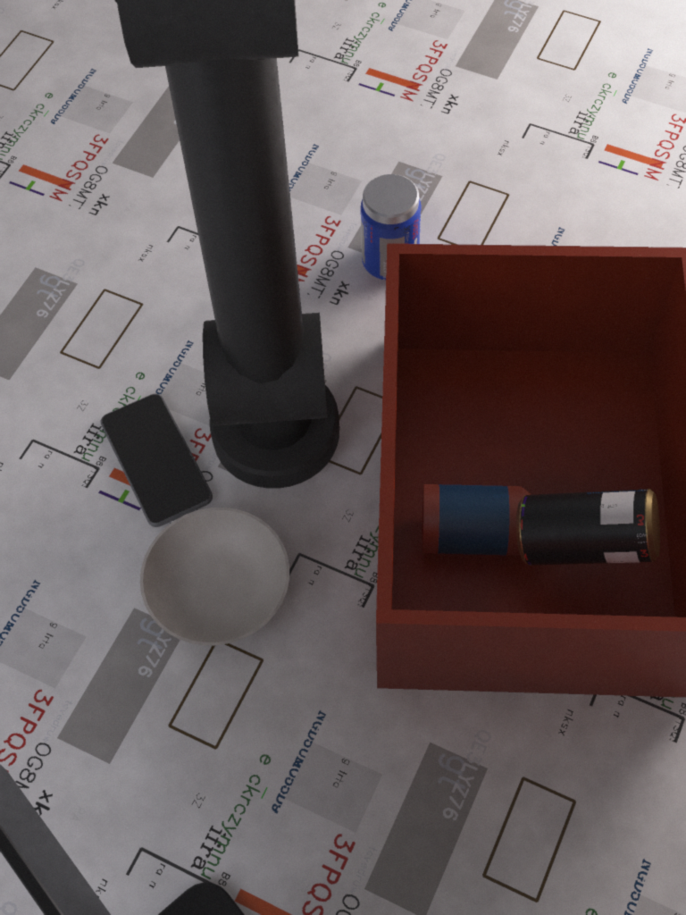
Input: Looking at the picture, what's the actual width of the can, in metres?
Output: 0.06 meters
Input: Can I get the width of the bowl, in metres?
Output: 0.14 meters
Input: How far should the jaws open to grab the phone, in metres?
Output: 0.07 meters
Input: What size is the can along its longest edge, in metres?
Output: 0.13 meters
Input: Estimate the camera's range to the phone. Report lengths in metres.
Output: 1.29 meters
